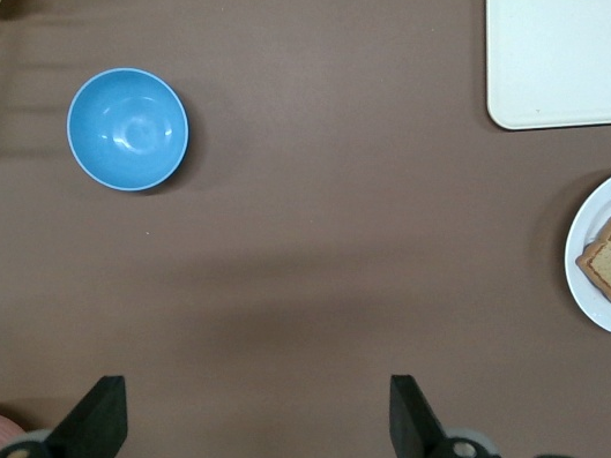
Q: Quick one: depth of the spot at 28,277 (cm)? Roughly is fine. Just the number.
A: 55
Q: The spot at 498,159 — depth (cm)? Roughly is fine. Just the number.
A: 56
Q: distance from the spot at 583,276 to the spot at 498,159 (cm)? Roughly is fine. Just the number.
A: 18
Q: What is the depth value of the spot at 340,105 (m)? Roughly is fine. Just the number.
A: 0.54
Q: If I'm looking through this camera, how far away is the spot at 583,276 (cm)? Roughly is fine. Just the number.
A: 57
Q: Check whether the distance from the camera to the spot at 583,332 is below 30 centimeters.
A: no
